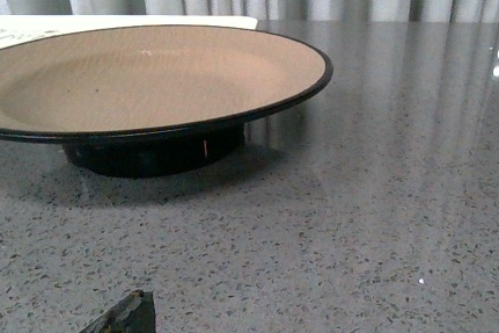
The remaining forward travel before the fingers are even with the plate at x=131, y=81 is 10.1 inches.
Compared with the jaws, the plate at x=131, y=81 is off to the left.
